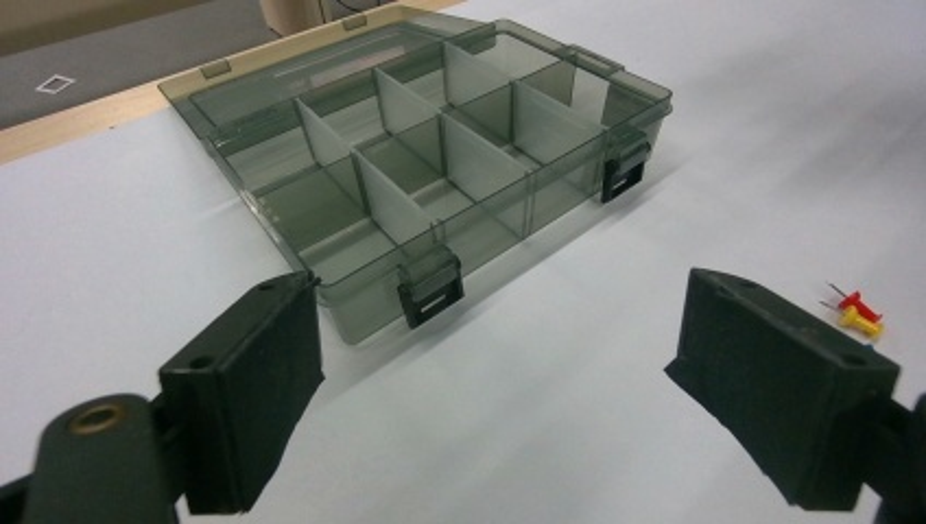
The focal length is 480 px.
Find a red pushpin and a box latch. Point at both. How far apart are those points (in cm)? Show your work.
Red pushpin: pixel (850, 300), depth ≈ 19.5 cm
Box latch: pixel (429, 276), depth ≈ 18.0 cm
Gap in the image plane ≈ 17.5 cm
Depth gap = 19.5 − 18.0 = 1.5 cm
Straight-line distance = √(gap in the image plane² + depth gap²) = √(17.5² + 1.5²) = 17.6 cm
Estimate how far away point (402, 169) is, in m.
0.237
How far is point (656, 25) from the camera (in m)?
0.390
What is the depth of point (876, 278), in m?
0.209
